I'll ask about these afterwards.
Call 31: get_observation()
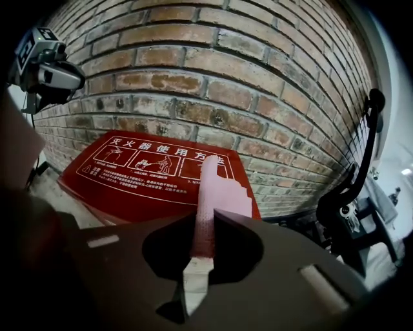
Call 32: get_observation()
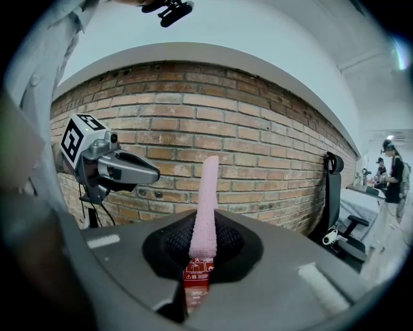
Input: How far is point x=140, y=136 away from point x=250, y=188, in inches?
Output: 22 inches.
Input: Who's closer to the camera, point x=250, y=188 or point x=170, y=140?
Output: Point x=170, y=140.
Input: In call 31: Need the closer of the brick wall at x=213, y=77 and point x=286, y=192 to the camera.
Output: The brick wall at x=213, y=77.
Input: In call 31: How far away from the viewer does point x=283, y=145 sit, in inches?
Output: 10 inches.
